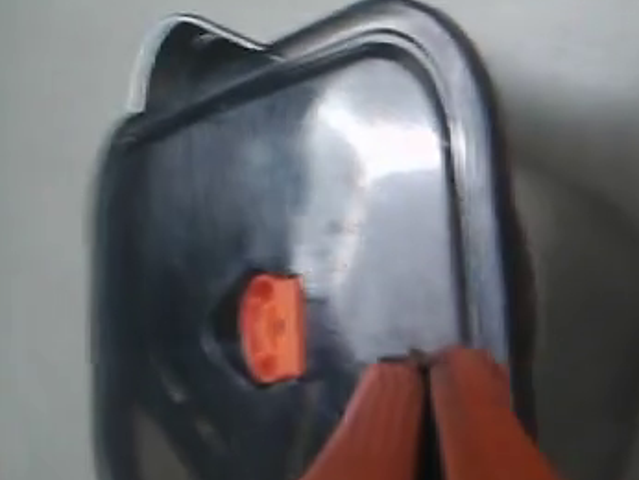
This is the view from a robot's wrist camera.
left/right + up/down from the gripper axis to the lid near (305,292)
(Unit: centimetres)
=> It's 3.2 centimetres to the left and 4.2 centimetres down.
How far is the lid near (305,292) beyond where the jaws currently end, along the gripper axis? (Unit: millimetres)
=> I'd say 117 millimetres.
